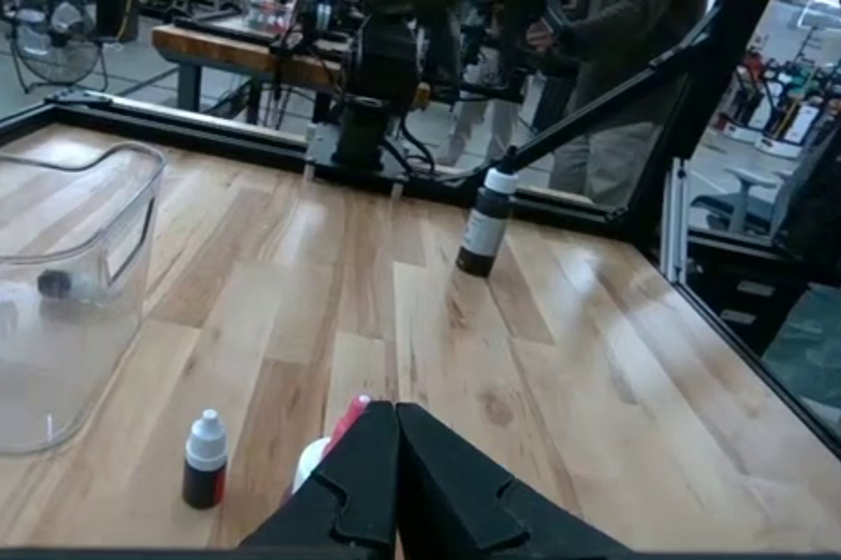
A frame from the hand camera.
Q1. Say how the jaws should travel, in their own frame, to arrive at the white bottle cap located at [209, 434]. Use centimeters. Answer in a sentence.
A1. Shift 7.1 cm left, 7.2 cm down and 12.7 cm forward.

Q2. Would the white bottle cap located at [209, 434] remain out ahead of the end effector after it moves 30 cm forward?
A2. Nope

